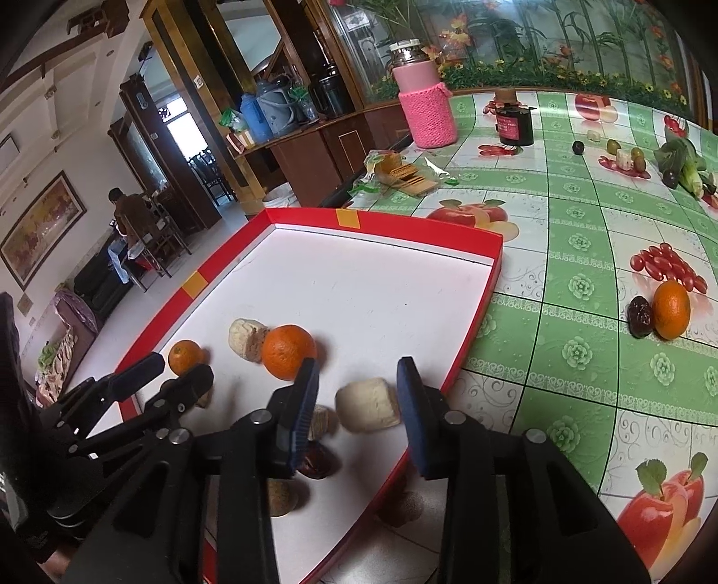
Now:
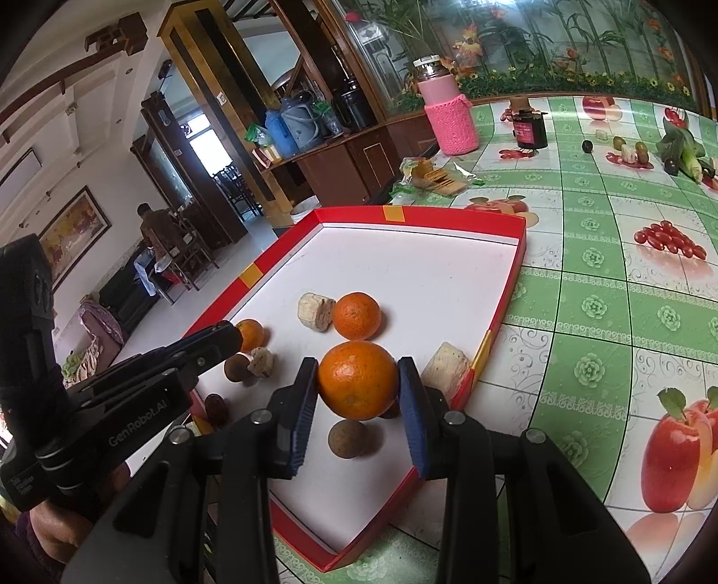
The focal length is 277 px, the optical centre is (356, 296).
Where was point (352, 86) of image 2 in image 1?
[332, 71]
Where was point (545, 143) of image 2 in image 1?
[531, 140]
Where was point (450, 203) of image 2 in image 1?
[416, 205]
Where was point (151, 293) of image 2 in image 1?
[124, 280]
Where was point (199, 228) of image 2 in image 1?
[173, 214]
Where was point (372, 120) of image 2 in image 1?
[350, 107]
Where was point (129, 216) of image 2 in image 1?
[104, 201]
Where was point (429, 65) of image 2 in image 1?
[406, 50]
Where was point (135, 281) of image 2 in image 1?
[109, 268]
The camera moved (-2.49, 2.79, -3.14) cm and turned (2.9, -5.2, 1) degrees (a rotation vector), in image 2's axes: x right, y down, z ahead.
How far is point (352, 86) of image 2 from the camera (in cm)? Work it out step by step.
Same point in image 1: (332, 71)
Lens distortion: too large to triangulate
Estimated depth ≈ 120.2 cm
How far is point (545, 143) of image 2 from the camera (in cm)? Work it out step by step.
Same point in image 1: (531, 140)
Lens distortion: too large to triangulate
Estimated depth ≈ 31.7 cm
